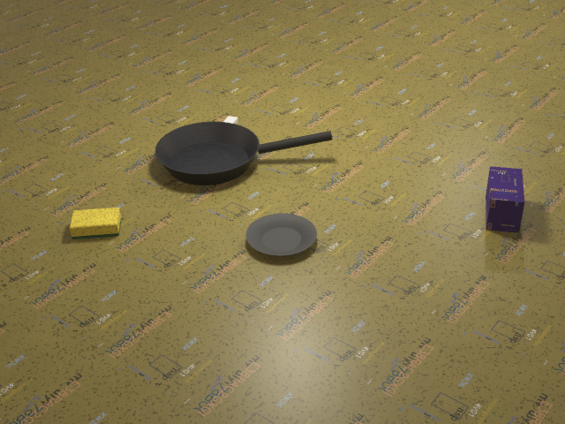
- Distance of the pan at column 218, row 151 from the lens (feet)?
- 6.1 ft.
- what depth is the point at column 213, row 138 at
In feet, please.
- 6.2 ft.
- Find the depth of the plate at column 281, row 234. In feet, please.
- 5.2 ft.
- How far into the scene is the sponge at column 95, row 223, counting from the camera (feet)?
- 5.2 ft.
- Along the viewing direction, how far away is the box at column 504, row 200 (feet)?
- 5.1 ft.
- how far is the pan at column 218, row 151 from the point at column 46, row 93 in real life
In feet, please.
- 2.0 ft.
